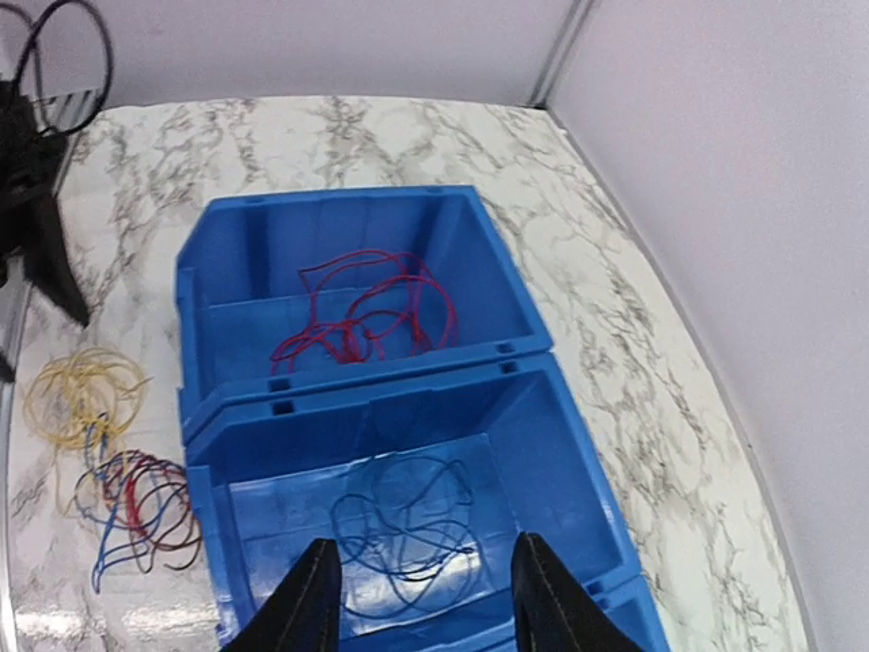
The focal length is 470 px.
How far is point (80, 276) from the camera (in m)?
0.358
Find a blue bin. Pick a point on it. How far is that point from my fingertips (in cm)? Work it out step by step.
Where the fingertips would meet: pixel (428, 560), depth ≈ 9.4 cm
Blue bin: pixel (242, 299), depth ≈ 37.7 cm
Ahead = object depth - fingertip depth = 37.7 - 9.4 = 28.3 cm
Right of the fingertips ≈ -15.4 cm
Down from the fingertips ≈ -7.1 cm
Distance = sqrt(ahead^2 + right^2 + down^2) = sqrt(28.3^2 + (-15.4)^2 + (-7.1)^2) = 33.0 cm
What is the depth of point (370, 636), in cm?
25.9
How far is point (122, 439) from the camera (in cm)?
29.8
